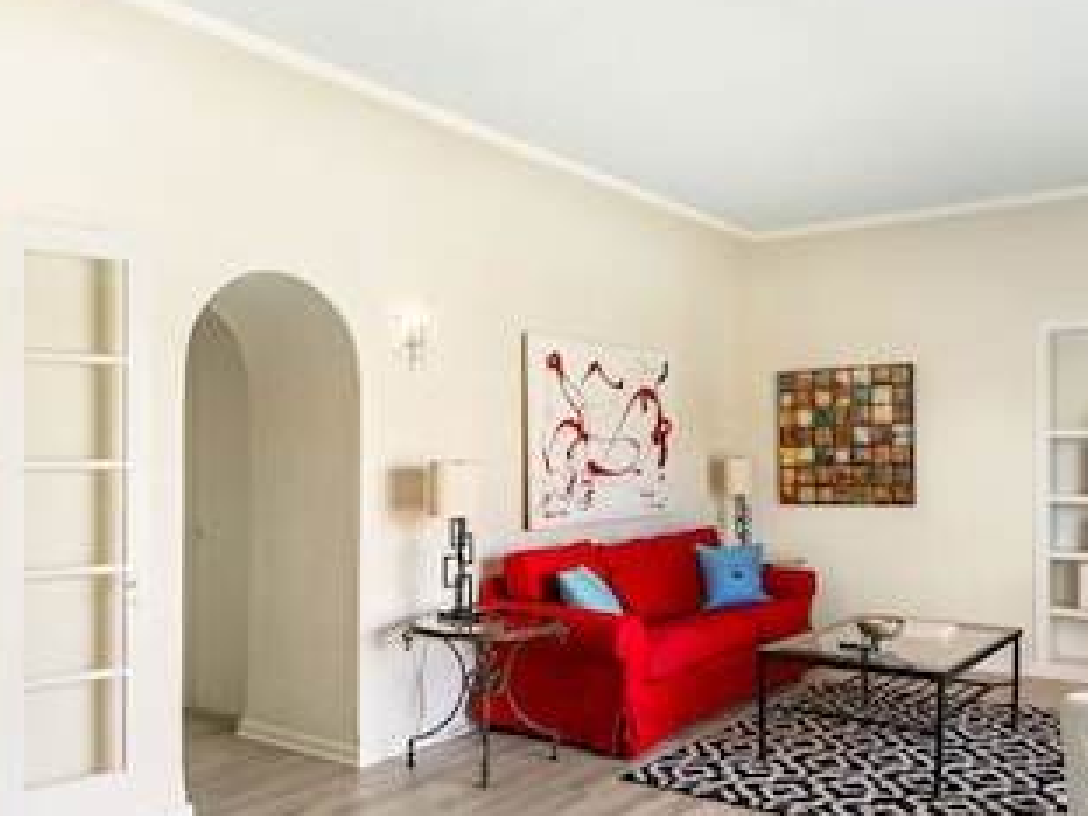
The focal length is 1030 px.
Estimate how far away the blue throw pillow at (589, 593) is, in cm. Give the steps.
Endpoints: (555, 576), (623, 613)
Physical size ≈ 37.5 cm
Apparent size = √((623 - 555)² + (613 - 576)²) = 77 px
Distance from the camera = focal length · physical size / apparent size = 1030 · 37.5 / 77 = 501.6 cm
